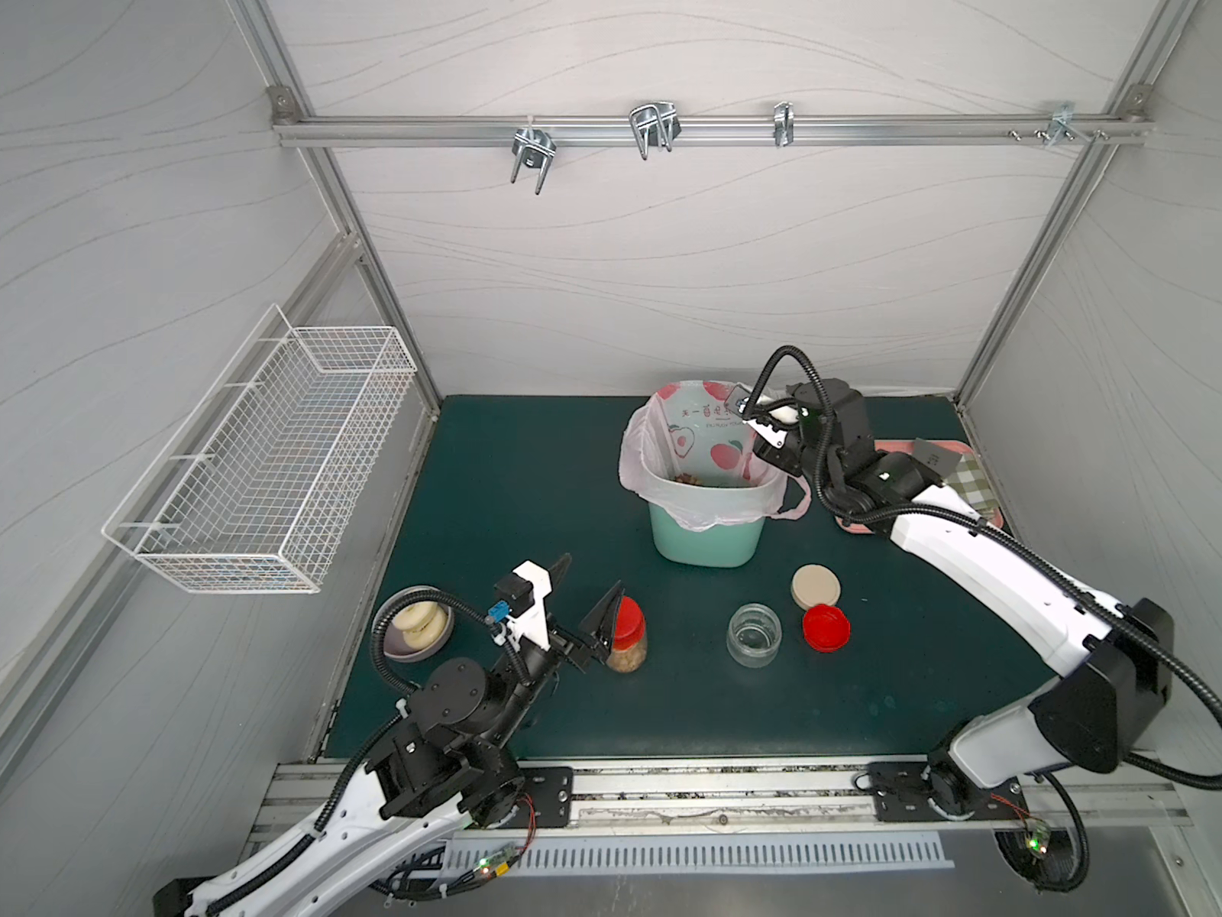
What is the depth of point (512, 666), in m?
0.539
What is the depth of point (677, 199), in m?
0.930
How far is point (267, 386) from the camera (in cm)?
72.2
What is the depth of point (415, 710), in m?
0.495
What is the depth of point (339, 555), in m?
0.634
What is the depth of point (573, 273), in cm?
104.9
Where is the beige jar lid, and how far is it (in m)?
(814, 584), 0.942 m
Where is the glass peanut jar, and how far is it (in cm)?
(754, 631), 90.4 cm
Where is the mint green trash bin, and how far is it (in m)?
(735, 543), 0.933 m
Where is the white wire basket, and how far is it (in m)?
(273, 478), 0.702 m
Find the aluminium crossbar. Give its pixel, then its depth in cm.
(1005, 130), 81.3 cm
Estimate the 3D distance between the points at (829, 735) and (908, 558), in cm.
39.2
